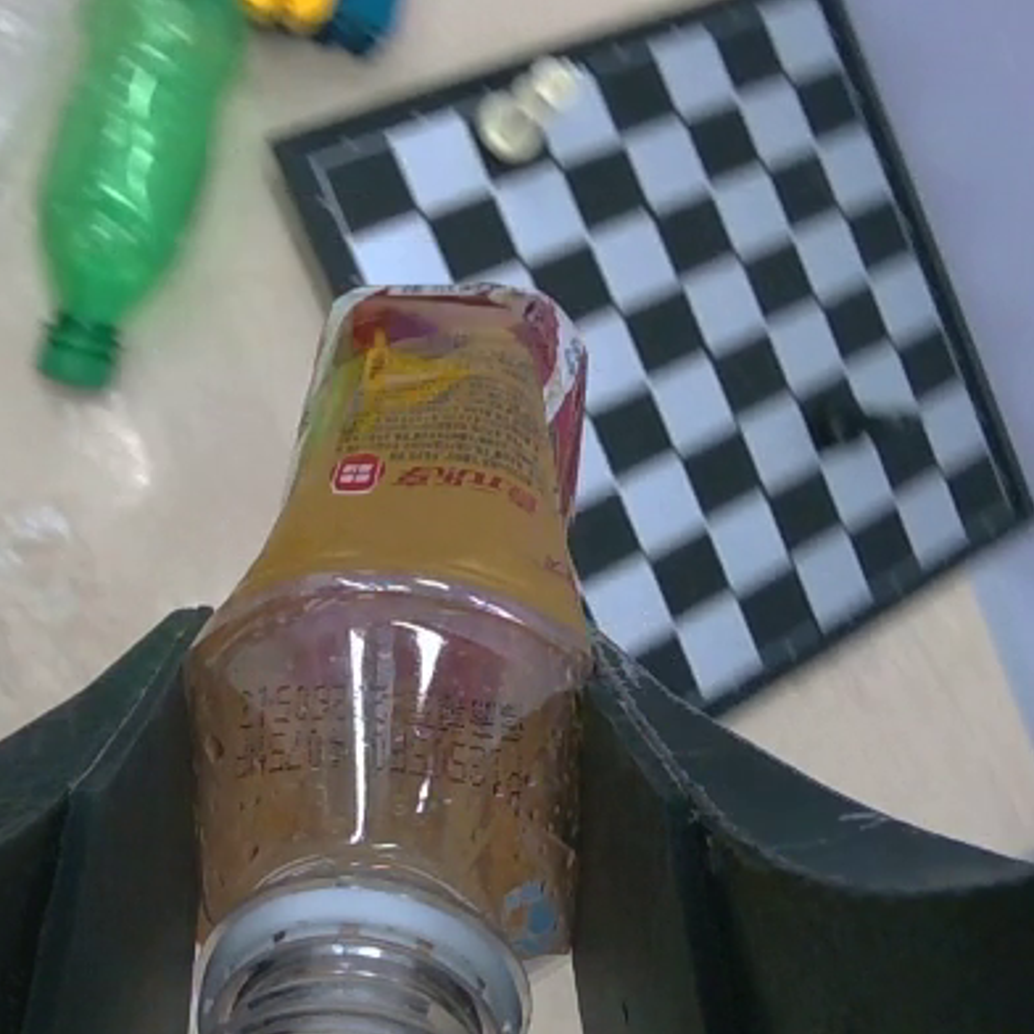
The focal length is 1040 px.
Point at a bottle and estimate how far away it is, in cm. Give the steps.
Position in the image: (167, 32)
Edges: (54, 147), (197, 191)
Apparent size = sqrt((197 - 54)^2 + (191 - 147)^2) = 150 px
Actual size: about 5.5 cm
Distance from the camera = focal length * actual size / apparent size = 1040 * 5.5 / 150 = 38.1 cm
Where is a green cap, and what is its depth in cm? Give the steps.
Position in the image: (77, 352)
Edges: (44, 343), (113, 360)
Apparent size = sqrt((113 - 44)^2 + (360 - 343)^2) = 71 px
Actual size: about 2.6 cm
Distance from the camera = focal length * actual size / apparent size = 1040 * 2.6 / 71 = 38.1 cm
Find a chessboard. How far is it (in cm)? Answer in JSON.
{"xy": [800, 455], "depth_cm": 49.9}
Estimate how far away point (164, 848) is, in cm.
10.3
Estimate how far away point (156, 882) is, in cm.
9.9
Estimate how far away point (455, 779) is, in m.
0.116
